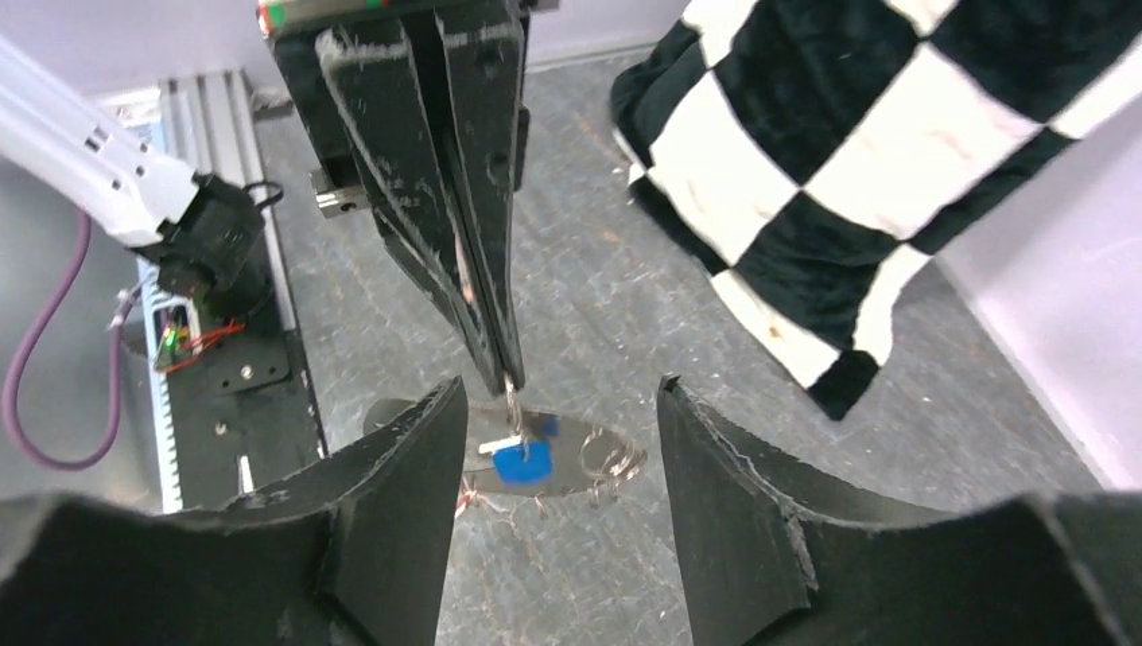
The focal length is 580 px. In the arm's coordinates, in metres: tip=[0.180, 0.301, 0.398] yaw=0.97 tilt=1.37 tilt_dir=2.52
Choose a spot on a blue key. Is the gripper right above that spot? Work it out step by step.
Blue key: at (520, 463)
Where the gripper would land: (537, 469)
Offset right in the image: about -0.006 m
Offset up in the image: about 0.002 m
Image right, in the arm's axes = (cos(yaw), sin(yaw)) = (cos(0.97), sin(0.97)) = (0.565, 0.825)
Image up, in the arm's axes = (-sin(yaw), cos(yaw)) = (-0.825, 0.565)
Move = offset right * image right + offset up * image up = -0.006 * (0.565, 0.825) + 0.002 * (-0.825, 0.565) = (-0.005, -0.004) m
New position = tip + move = (0.180, 0.301) + (-0.005, -0.004) = (0.175, 0.297) m
Distance to move = sqrt((-0.005)^2 + (-0.004)^2) = 0.006 m
Lined up (within 0.02 m)? 0.006 < 0.02, so yes
